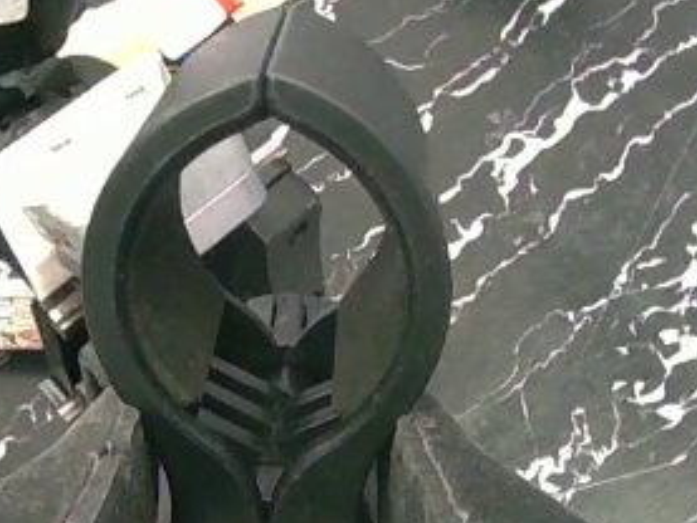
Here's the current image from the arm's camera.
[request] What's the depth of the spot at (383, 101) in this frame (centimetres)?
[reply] I'd say 11.6 centimetres.
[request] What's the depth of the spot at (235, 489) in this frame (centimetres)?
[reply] I'd say 12.7 centimetres.
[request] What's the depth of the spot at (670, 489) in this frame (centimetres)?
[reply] I'd say 40.8 centimetres.
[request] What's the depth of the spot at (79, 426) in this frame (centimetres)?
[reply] I'd say 11.7 centimetres.
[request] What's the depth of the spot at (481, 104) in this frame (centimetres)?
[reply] I'd say 51.8 centimetres.
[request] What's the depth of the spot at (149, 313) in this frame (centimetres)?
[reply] I'd say 12.5 centimetres.
